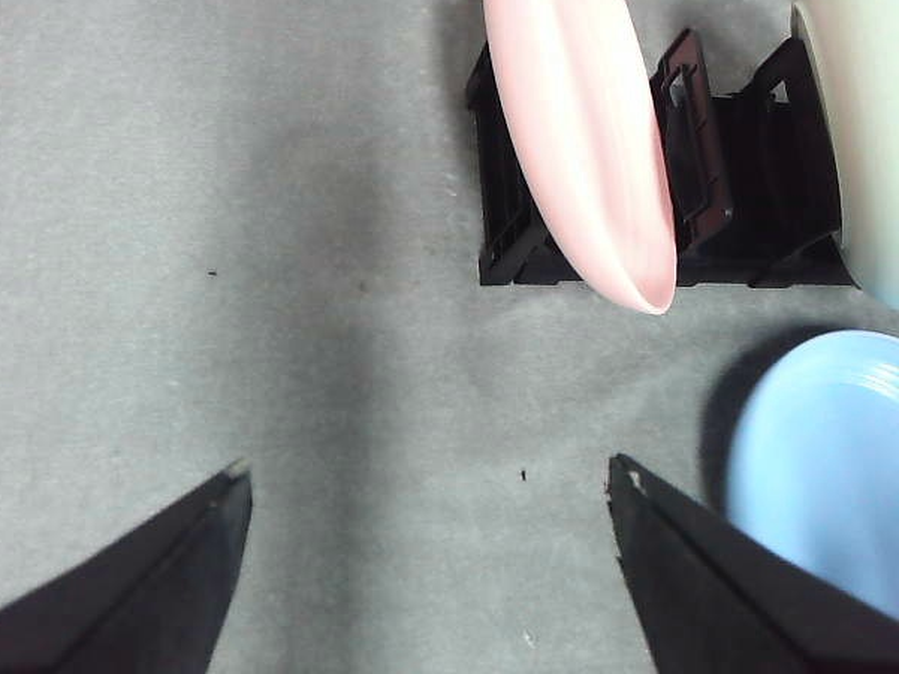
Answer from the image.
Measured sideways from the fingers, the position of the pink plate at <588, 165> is 0.055 meters right.
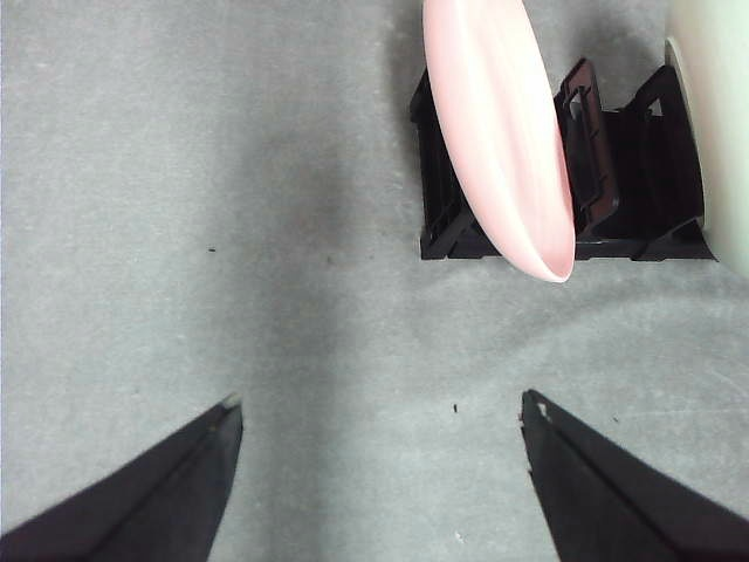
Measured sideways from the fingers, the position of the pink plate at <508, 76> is 0.069 meters right.
